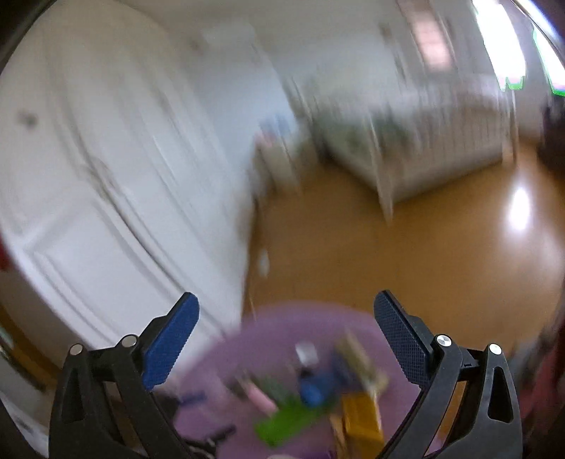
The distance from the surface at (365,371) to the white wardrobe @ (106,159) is 101.0 cm.
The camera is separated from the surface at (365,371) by 28.2 cm.
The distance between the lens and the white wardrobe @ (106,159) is 59.9 cm.
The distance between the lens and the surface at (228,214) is 171.1 cm.
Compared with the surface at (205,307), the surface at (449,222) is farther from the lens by 17.0 cm.
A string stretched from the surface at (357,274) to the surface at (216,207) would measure 106.9 cm.
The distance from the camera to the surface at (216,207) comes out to 154.6 cm.
